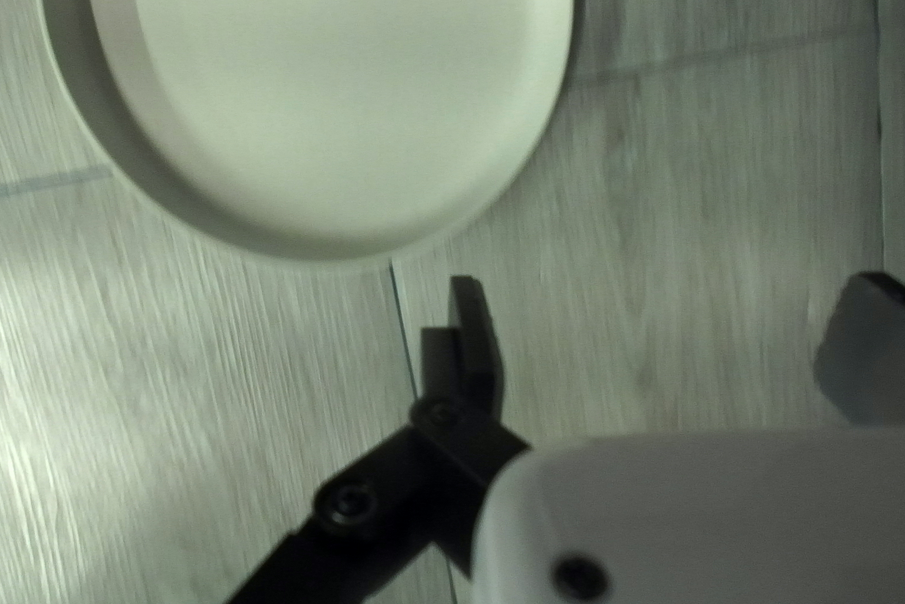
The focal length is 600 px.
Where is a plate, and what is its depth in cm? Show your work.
Pixel: (325, 123)
Edge pixels: (90, 130), (543, 130)
Apparent size = 543 - 90 = 453 px
Real size ≈ 22.5 cm
Distance = focal length × real size / apparent size = 600 × 22.5 / 453 = 29.8 cm
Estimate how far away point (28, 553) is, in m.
0.340
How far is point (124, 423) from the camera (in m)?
0.335
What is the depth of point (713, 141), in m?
0.352
